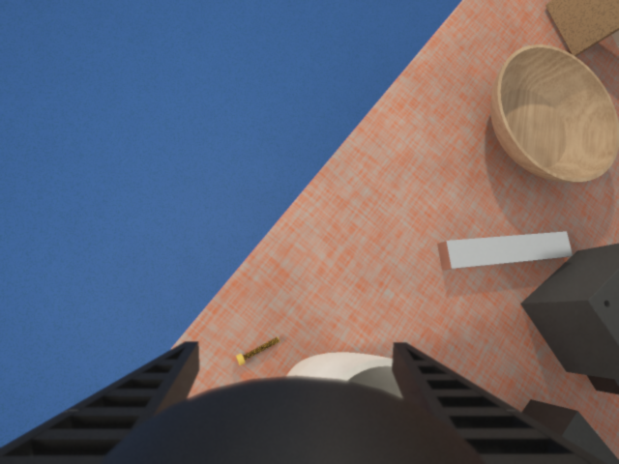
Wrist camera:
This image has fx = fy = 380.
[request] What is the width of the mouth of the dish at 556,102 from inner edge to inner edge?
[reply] Approx. 0.14 m
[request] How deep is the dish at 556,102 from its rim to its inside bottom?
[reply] Approx. 0.04 m
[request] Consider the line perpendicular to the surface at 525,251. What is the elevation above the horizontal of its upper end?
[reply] Approx. 90°
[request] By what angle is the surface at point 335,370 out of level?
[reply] Approx. 89°
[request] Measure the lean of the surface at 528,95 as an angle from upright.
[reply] Approx. 89°
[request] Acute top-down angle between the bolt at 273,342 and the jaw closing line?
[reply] Approx. 27°
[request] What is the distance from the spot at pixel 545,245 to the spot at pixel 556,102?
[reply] Approx. 0.17 m
